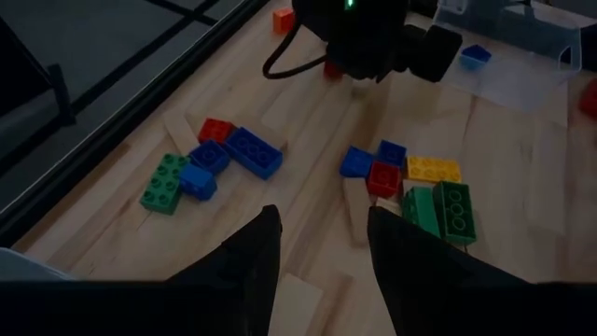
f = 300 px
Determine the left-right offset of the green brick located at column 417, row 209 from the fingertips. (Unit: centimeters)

Right: 10.6 centimeters.

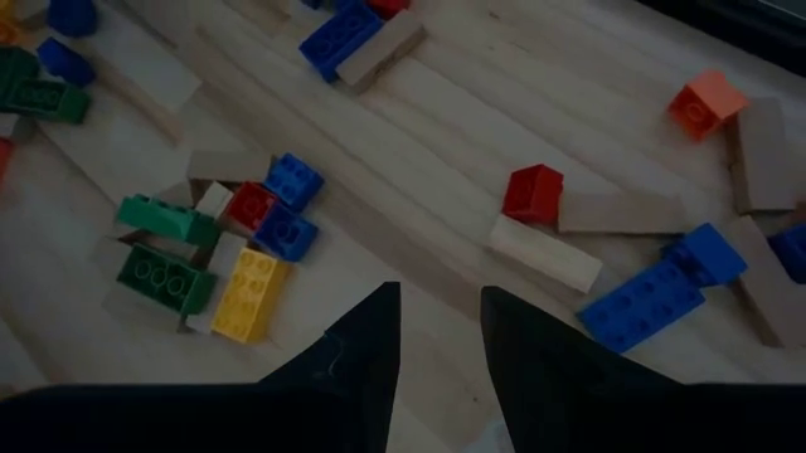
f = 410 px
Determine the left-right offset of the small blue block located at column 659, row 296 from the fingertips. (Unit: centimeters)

Right: 14.1 centimeters.

